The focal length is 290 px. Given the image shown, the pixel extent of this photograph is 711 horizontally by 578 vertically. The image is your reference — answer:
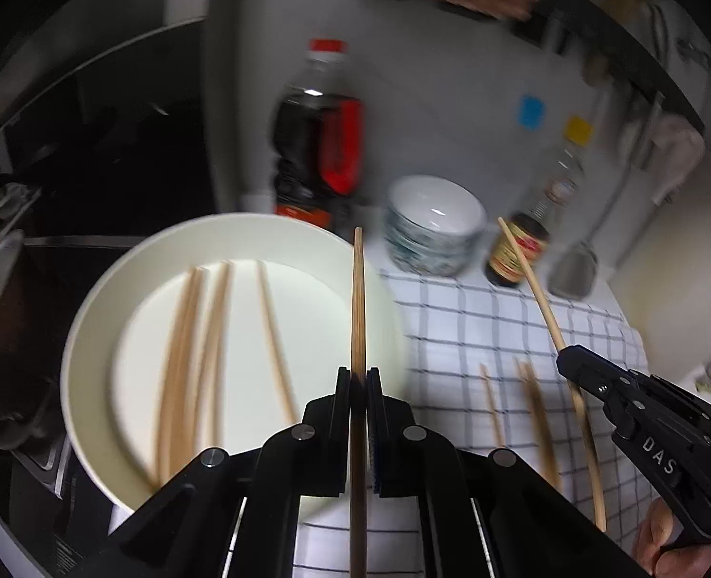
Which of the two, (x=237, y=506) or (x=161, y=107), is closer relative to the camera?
(x=237, y=506)

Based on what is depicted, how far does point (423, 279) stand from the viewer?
0.341 metres

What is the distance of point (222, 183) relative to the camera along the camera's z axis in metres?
0.323

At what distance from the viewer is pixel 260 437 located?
197mm

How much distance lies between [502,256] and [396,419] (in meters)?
0.333

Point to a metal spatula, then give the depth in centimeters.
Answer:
(574, 271), 34.4 centimeters

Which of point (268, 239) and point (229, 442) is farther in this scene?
point (268, 239)

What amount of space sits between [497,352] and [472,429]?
10.2 cm

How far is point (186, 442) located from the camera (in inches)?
7.02

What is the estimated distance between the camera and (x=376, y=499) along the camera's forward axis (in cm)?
19.0

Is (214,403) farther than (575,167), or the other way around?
(575,167)

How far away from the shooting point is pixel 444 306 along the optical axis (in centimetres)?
32.4

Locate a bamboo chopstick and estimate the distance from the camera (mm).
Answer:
[358, 294], 166 mm

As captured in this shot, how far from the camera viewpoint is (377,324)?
24.6cm

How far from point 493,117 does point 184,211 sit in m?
0.413

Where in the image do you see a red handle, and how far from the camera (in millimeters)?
[349,148], 251 millimeters

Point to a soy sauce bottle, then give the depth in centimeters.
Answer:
(504, 257), 34.9 centimeters

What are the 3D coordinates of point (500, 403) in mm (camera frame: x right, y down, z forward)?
(152, 118, 262)

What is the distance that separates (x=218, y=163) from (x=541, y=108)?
370mm

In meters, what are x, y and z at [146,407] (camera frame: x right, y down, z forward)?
(-0.182, 0.100, 0.189)

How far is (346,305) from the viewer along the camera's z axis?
29.1 centimetres

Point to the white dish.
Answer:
(88, 366)
